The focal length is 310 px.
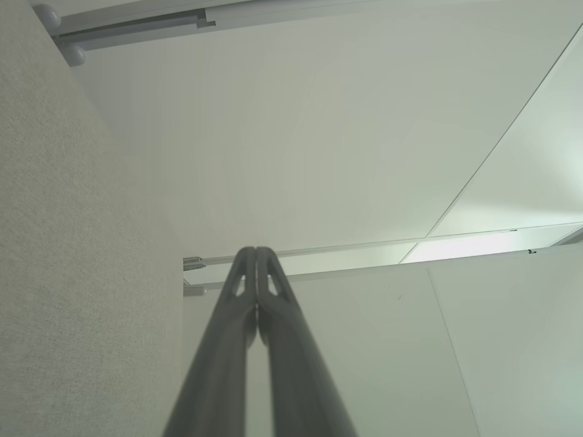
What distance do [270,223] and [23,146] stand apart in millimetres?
931

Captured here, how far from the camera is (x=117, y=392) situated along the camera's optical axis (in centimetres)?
31.9

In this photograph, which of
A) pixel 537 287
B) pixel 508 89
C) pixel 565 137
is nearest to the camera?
pixel 508 89

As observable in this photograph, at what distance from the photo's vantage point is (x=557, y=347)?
1.110 meters

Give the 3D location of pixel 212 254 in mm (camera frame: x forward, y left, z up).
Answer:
(1324, 346, -159)

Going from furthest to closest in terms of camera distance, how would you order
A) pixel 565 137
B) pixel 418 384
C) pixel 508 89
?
1. pixel 418 384
2. pixel 565 137
3. pixel 508 89

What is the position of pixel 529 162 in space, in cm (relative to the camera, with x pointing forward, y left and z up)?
(96.8, -70.9, 16.6)

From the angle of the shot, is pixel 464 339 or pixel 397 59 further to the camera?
pixel 464 339

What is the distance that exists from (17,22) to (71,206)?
0.515ft

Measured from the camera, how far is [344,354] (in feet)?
3.455

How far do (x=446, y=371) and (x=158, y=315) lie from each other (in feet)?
3.194

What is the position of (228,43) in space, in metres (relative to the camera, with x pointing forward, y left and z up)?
(0.572, 0.120, 0.334)

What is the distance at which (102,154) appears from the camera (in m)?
0.350

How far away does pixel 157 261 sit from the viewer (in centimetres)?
52.2

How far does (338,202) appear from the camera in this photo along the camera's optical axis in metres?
1.055

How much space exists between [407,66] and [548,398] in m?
1.134

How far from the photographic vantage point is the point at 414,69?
66.9cm

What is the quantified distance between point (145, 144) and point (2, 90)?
600mm

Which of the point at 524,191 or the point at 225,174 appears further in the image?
the point at 524,191

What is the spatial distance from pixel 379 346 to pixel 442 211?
52.4 centimetres

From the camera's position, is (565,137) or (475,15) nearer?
(475,15)

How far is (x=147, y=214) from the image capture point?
0.498 metres

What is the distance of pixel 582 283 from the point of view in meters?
1.216
